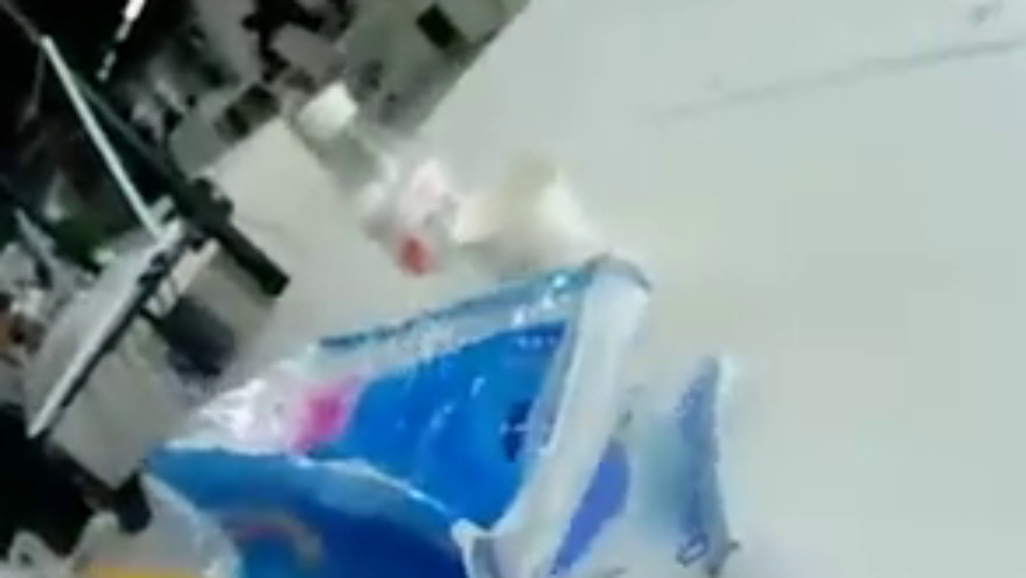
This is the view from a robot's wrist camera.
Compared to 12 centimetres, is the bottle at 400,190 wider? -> no
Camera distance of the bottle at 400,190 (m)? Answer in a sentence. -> In this image, the depth of the bottle at 400,190 is roughly 0.402 metres.
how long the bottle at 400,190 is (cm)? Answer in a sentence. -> Judging from the image, the bottle at 400,190 is about 11.2 centimetres long.
